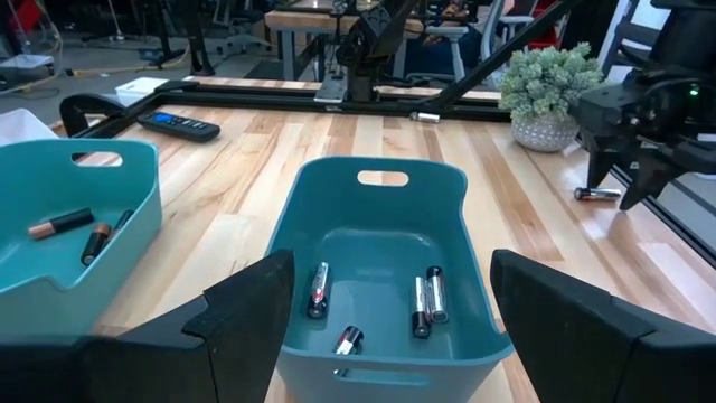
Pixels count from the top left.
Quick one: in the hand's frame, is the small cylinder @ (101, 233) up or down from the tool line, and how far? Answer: 0.080 m down
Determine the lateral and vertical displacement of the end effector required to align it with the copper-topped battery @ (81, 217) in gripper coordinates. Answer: 0.286 m to the left, 0.076 m down
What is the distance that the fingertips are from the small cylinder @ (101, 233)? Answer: 0.328 m
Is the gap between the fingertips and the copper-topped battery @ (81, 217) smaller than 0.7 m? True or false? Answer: true
